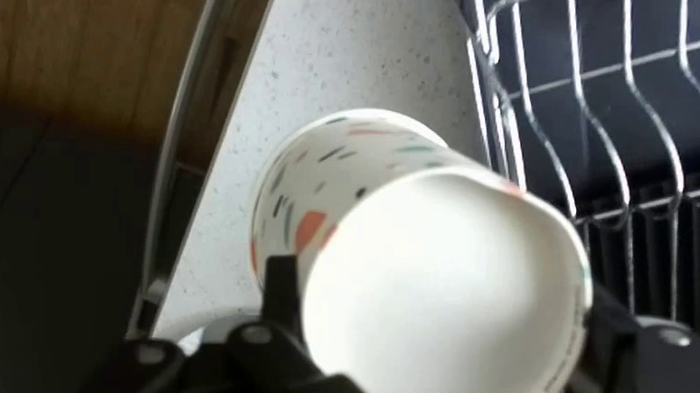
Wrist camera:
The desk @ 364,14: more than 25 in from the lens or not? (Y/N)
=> N
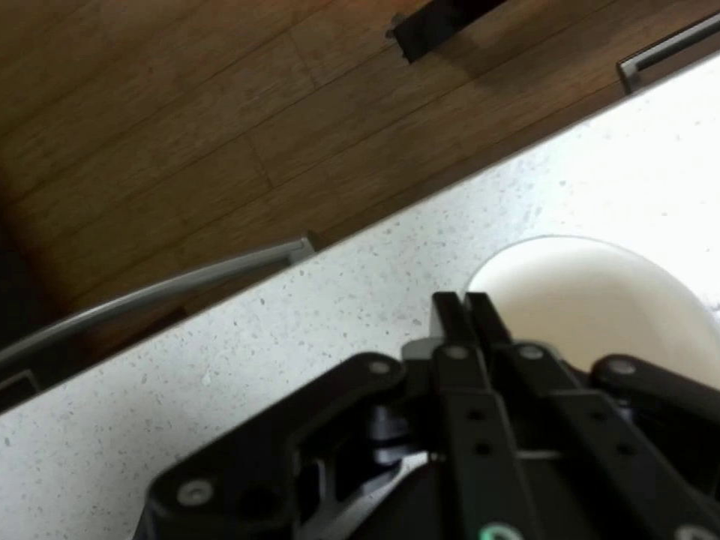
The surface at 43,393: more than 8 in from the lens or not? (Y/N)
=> Y
